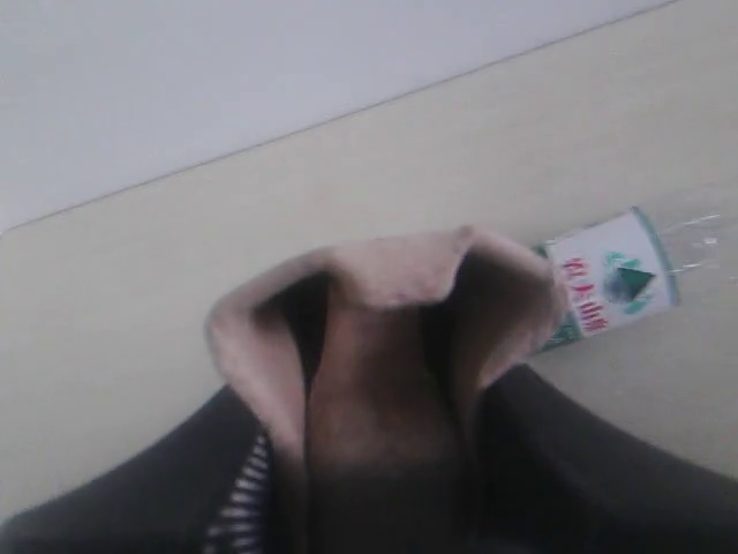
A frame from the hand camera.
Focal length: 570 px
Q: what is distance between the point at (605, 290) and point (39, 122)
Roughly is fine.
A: The point at (605, 290) and point (39, 122) sit about 42cm from each other.
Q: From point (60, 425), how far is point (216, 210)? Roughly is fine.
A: The distance separating point (60, 425) and point (216, 210) is roughly 23cm.
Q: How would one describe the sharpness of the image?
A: Soft and somewhat blurry
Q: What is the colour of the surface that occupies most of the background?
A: Pale beige
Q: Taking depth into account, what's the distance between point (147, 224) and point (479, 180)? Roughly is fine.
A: The straight-line distance between point (147, 224) and point (479, 180) is 31cm.
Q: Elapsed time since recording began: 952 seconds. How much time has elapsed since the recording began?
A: 952 seconds
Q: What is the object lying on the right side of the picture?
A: A clear plastic bottle with a label
